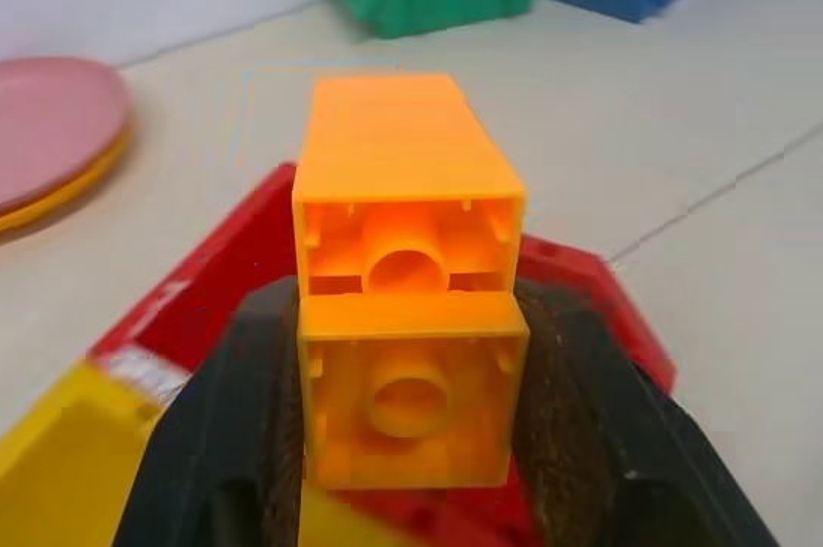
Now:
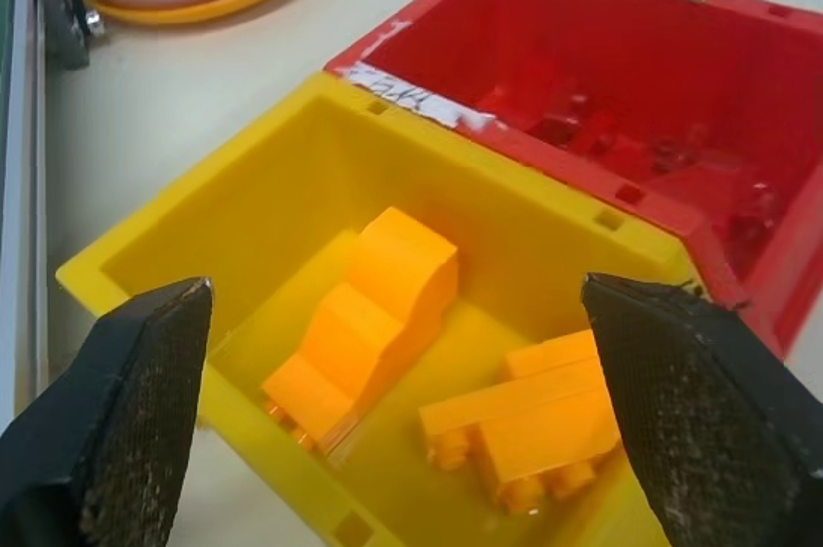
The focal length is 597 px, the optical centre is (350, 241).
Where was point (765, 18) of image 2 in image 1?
[536, 258]
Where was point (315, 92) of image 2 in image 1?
[74, 394]
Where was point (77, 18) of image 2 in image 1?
out of view
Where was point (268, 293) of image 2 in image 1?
out of view
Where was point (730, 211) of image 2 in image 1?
hidden
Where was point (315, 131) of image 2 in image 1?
[78, 437]
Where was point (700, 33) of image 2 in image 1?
hidden
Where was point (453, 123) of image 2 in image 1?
hidden
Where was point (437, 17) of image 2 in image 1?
[219, 268]
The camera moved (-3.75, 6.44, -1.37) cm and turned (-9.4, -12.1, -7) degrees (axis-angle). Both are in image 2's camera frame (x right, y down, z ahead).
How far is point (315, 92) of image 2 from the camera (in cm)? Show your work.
In image 1: (74, 394)
Lens distortion: small
Corrected for the turn = (74, 394) rotated by (9.4, 12.1, 7) degrees = (211, 262)
Disparity in y = 262 - 92 = 170 px
Pixels from centre = 262 - 241 = 21 px
Depth = (focal length × move down - pixels from centre × move ahead) / disparity = (597 × 6.44 - 21 × (-1.37)) / 170 = (3844.68 - (-28.77)) / 170 = 3873.45 / 170 = 22.8 cm
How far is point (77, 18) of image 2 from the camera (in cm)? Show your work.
In image 1: out of view, so can't triangulate
Depth ≈ 39.2 cm
